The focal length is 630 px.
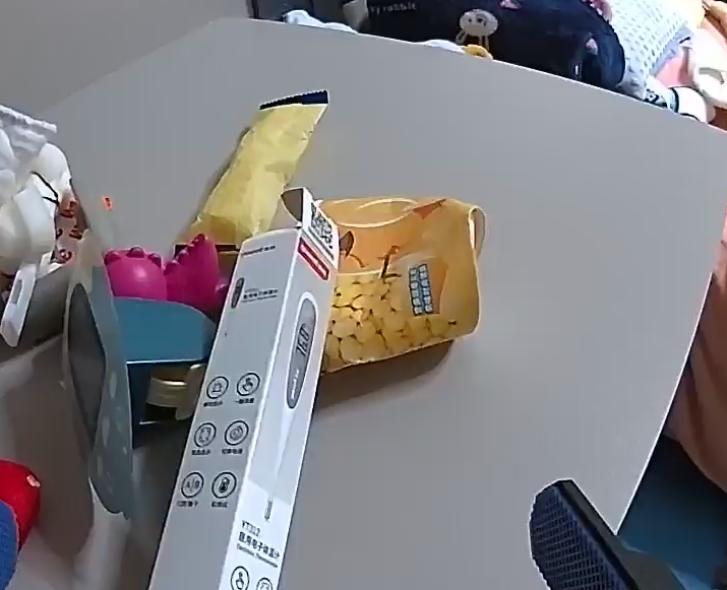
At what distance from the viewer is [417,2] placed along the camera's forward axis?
64.8cm

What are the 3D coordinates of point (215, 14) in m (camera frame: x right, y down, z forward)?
(-0.143, -0.288, 0.578)

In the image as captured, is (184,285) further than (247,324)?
Yes

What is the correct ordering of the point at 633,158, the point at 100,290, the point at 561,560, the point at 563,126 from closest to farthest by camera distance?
the point at 561,560 < the point at 100,290 < the point at 633,158 < the point at 563,126

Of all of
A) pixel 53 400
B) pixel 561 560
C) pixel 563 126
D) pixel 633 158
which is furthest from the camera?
pixel 563 126

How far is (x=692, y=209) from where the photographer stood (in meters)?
0.311

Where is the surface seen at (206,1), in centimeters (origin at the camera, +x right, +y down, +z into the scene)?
(-14.8, -29.8, 56.4)

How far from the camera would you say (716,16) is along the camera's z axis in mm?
1329

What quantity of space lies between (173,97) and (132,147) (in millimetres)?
75

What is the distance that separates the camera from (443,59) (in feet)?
1.513

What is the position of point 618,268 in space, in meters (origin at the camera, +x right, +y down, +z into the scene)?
(0.122, -0.013, 0.280)

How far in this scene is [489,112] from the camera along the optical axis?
39.4 cm

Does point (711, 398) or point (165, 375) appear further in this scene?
point (711, 398)

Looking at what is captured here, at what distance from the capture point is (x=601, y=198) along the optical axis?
12.59 inches

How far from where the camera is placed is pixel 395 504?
7.88 inches

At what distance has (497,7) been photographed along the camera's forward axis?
0.605 m

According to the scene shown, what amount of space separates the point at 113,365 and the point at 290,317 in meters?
0.061

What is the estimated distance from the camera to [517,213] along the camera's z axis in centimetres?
31.3

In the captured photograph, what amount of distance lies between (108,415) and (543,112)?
0.334 m

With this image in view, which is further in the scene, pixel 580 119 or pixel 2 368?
pixel 580 119

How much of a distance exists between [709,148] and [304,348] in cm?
31.4

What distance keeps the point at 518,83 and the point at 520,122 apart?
5.9 cm

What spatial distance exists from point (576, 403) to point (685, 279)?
0.329 feet
